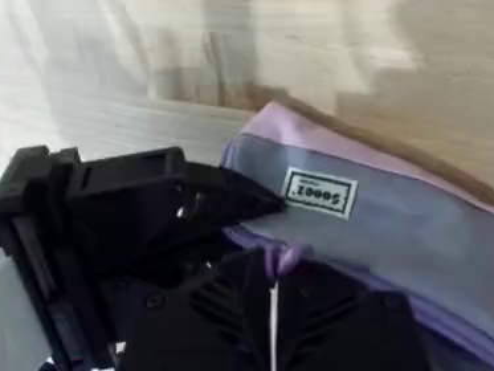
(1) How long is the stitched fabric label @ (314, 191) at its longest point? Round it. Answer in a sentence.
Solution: In the real world, the longest dimension of the stitched fabric label @ (314, 191) is about 4 cm.
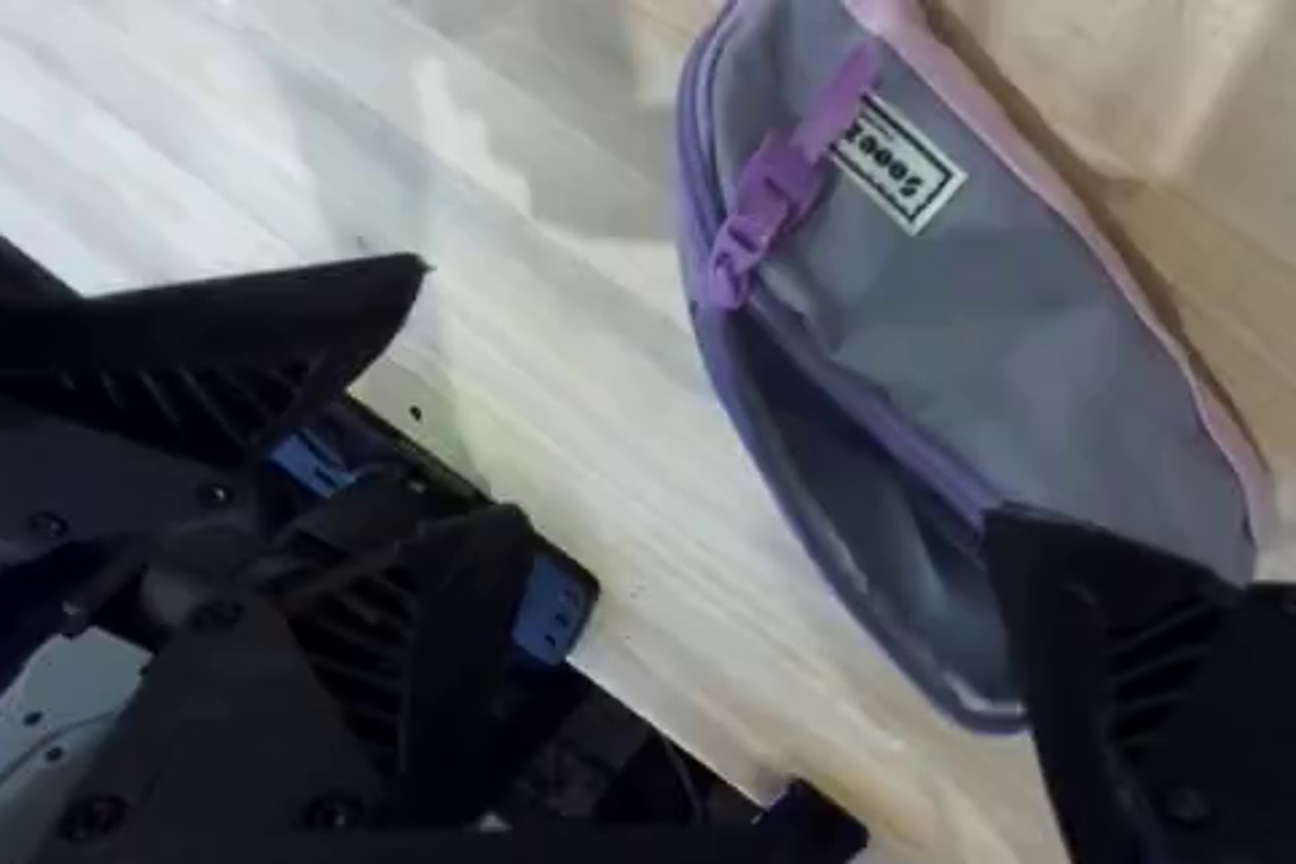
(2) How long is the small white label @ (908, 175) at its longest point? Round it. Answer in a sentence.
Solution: In the real world, the longest dimension of the small white label @ (908, 175) is about 3 cm.
